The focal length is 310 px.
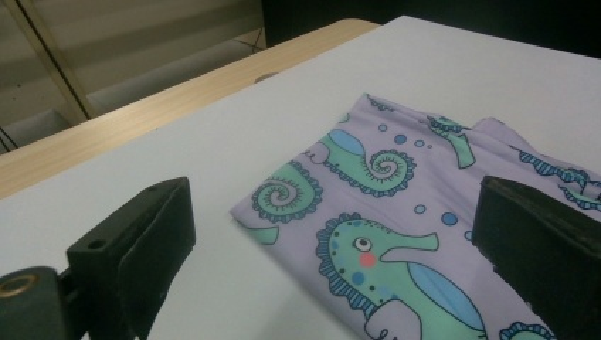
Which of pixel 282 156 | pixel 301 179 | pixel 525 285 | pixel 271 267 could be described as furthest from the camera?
pixel 282 156

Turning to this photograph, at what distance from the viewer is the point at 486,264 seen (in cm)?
14.5

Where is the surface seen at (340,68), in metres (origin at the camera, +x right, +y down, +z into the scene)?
(0.046, -0.112, 0.340)

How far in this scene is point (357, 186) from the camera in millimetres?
198

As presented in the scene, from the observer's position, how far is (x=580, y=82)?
304 mm

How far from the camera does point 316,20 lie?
1287 millimetres

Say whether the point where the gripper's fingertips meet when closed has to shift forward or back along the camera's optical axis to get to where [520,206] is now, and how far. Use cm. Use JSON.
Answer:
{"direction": "back", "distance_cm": 3.8}

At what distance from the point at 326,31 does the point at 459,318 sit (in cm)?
45.0

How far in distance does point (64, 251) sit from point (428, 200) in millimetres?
214

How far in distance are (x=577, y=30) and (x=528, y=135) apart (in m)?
0.487

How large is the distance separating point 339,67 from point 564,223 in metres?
0.304

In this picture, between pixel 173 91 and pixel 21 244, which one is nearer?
pixel 21 244

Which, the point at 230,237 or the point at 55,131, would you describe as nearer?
the point at 230,237

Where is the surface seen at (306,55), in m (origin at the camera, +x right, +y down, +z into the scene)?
(0.010, -0.154, 0.417)

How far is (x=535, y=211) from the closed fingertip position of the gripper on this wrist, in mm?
61

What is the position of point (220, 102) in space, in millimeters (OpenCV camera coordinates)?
(-75, -63, 292)

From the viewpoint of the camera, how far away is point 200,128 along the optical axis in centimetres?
26.2

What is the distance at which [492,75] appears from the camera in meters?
0.320

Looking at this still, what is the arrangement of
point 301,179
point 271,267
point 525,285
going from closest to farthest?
point 525,285 → point 271,267 → point 301,179

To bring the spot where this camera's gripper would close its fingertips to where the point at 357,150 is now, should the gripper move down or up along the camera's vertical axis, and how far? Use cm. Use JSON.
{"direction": "up", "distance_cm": 2.0}

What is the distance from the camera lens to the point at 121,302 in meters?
0.061

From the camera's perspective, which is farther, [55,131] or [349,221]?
[55,131]

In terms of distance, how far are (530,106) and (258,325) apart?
294 millimetres

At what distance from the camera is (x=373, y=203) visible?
186 millimetres

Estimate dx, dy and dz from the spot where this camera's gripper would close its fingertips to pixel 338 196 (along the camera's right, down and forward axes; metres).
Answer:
(0.013, 0.010, 0.079)

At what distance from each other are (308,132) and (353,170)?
0.204 feet

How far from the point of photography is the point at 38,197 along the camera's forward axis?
0.682ft
